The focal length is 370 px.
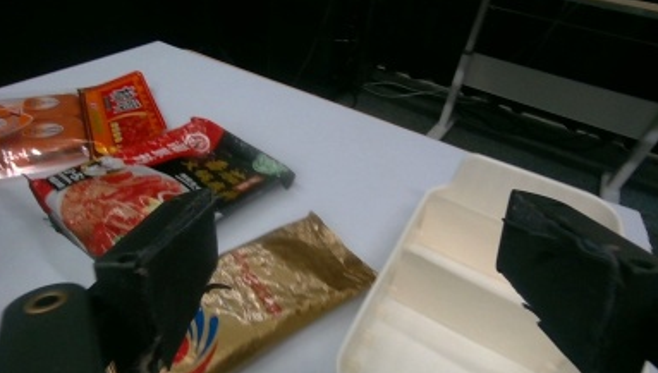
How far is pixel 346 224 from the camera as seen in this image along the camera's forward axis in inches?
14.92

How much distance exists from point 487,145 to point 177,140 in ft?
5.576

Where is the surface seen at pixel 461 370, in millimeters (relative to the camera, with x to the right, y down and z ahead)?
(96, 134, 271)

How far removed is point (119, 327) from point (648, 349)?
0.300 ft

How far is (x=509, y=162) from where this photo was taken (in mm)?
1727

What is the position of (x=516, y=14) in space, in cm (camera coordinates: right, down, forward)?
(83.6, -76.8, 169.2)

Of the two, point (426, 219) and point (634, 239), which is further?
point (634, 239)

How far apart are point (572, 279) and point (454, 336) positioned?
0.246m

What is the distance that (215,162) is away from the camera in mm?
407

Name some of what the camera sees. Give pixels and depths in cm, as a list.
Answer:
- gold packet [275, 279]: 28.7 cm

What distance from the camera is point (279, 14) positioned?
57.95 inches

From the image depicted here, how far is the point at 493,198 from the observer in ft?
1.112

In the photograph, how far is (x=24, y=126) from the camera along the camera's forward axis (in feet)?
1.342

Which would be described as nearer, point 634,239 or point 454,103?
point 634,239

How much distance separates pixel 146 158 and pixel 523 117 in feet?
6.967

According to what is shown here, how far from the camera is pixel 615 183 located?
157.0 centimetres

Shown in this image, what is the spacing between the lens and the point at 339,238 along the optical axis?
0.364 metres

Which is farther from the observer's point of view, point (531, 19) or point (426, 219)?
point (531, 19)
